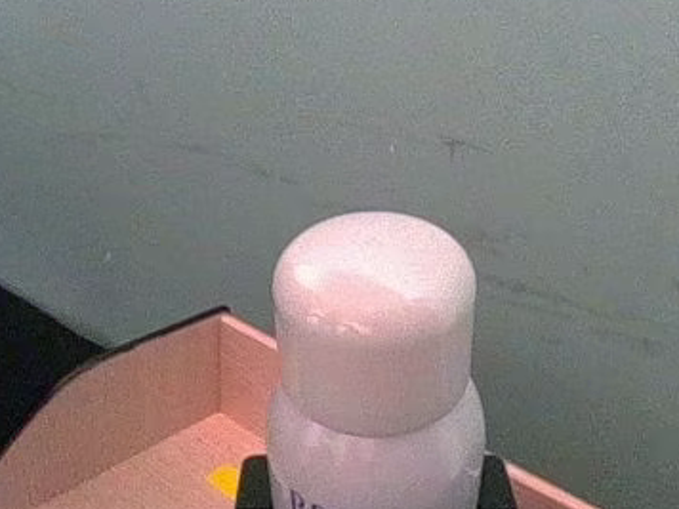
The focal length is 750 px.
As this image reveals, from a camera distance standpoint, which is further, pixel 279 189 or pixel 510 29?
pixel 279 189

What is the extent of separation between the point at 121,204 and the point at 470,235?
0.899ft

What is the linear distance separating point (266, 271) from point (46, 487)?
0.179 m

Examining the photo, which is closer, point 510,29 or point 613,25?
point 613,25

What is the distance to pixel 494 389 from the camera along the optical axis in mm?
364

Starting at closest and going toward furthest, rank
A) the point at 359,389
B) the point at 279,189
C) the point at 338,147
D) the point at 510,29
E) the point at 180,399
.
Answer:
the point at 359,389, the point at 510,29, the point at 180,399, the point at 338,147, the point at 279,189

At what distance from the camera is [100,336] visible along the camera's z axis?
0.592 m

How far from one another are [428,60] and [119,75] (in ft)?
0.764

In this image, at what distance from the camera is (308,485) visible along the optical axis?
127 millimetres

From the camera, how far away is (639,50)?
0.276 metres

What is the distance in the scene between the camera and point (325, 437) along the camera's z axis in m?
0.123

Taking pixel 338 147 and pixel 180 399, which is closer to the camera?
pixel 180 399

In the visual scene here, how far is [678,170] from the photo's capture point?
0.919 feet

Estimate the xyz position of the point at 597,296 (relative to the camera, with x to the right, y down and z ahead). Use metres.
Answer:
(0.109, 0.018, 0.315)

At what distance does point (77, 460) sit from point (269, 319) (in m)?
0.163

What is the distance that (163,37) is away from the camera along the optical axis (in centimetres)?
44.0

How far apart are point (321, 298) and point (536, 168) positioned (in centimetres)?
22.5

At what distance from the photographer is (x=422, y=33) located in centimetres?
33.1

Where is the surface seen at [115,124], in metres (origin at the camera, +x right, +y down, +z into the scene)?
(-0.149, -0.086, 0.497)

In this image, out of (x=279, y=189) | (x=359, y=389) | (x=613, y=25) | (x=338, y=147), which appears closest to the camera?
(x=359, y=389)

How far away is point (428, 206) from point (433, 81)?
5.9 centimetres

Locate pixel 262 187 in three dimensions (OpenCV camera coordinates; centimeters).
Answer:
(-4.4, -3.8, 42.5)

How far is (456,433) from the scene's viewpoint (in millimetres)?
127
